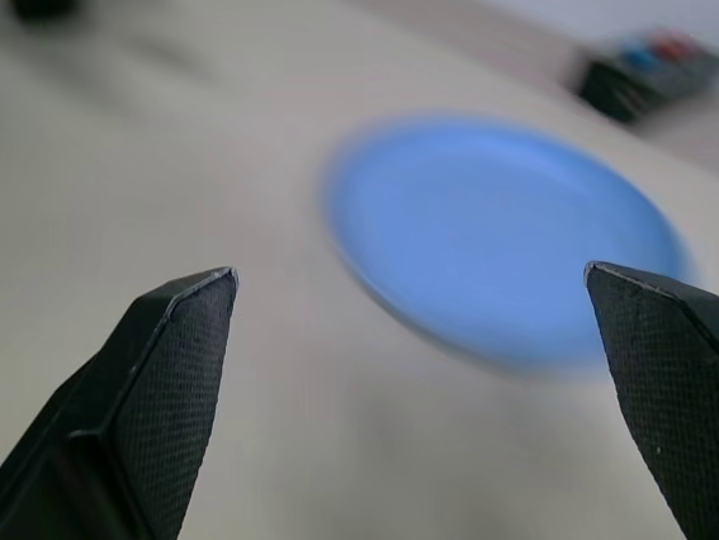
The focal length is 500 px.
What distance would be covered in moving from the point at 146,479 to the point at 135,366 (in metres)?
0.015

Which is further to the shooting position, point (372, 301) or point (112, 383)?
point (372, 301)

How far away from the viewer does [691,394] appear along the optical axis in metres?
0.069

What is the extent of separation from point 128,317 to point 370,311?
0.178 metres

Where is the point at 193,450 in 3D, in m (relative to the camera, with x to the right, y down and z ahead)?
(-0.026, 0.028, 0.079)

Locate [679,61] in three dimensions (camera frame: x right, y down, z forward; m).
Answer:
(0.300, -0.196, 0.460)

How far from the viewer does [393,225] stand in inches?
11.51

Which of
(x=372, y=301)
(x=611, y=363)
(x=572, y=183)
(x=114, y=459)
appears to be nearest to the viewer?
(x=114, y=459)

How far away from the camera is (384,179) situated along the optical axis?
0.318 m

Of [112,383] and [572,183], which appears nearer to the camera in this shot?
[112,383]

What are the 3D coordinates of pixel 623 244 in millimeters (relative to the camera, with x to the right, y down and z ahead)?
(161, -16, 303)

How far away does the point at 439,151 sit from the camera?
343 mm

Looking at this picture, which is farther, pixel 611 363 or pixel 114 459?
pixel 611 363

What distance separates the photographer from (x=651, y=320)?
0.080m

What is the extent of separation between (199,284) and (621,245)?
0.288 m

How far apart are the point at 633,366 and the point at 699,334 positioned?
0.060 ft

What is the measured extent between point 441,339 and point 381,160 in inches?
5.41

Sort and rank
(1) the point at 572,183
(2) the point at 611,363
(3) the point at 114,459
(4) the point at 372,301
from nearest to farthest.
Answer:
(3) the point at 114,459
(2) the point at 611,363
(4) the point at 372,301
(1) the point at 572,183

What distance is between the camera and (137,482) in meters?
0.062

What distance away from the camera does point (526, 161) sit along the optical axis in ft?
1.128

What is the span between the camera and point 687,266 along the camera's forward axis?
1.035 feet

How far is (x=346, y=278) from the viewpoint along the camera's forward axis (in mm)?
260

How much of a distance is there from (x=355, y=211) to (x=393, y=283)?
5.7cm
